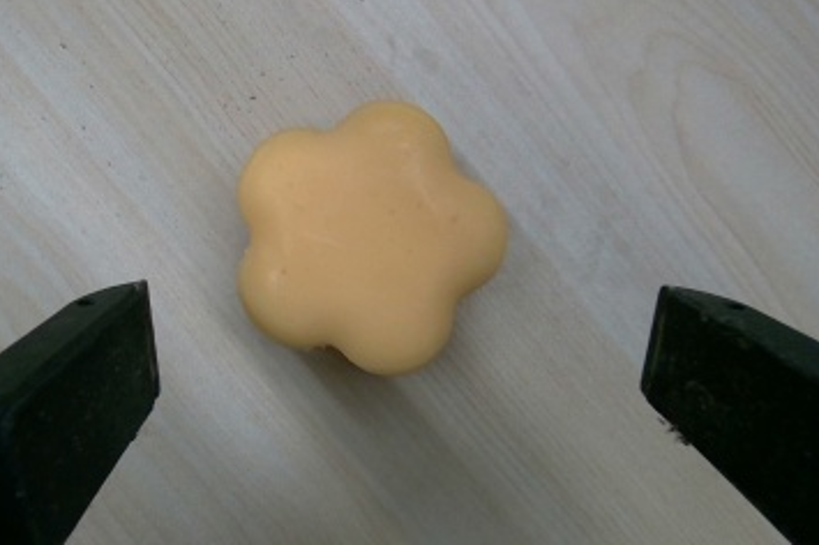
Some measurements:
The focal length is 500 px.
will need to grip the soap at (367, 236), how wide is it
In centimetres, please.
Around 5.7 centimetres across.
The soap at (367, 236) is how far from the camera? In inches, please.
Maybe 4.3 inches.
